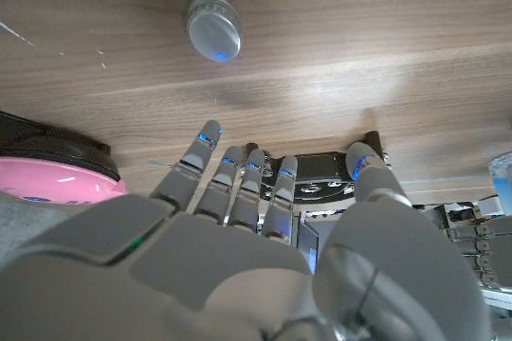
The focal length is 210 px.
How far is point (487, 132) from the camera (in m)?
0.298
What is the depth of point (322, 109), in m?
0.241
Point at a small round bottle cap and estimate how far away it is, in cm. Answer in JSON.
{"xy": [213, 17], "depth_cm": 13.3}
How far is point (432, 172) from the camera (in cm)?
44.3
